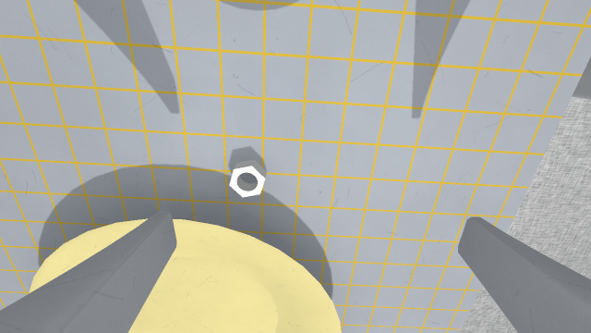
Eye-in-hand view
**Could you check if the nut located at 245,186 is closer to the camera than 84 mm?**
nope

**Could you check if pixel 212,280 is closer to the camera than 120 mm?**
nope

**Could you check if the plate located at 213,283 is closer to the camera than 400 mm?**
yep

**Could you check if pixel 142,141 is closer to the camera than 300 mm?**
yep

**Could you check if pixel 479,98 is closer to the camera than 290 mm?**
yep

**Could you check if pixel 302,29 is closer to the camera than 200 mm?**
yep

